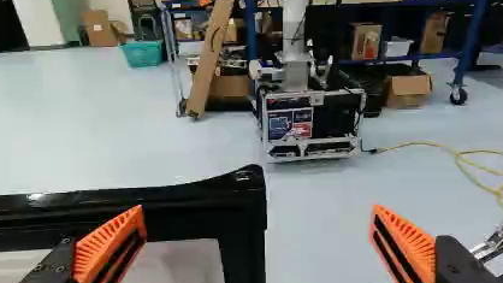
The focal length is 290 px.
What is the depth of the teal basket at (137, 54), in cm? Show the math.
Real size: about 47.8 cm
Edge pixels: (124, 54), (160, 54)
Size in the image = 160 - 124 = 36 px
Depth = focal length * real size / size in the image = 290 * 47.8 / 36 = 385.1 cm
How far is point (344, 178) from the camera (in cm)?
158.8
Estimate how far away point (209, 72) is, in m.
2.217
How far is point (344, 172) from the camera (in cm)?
163.9
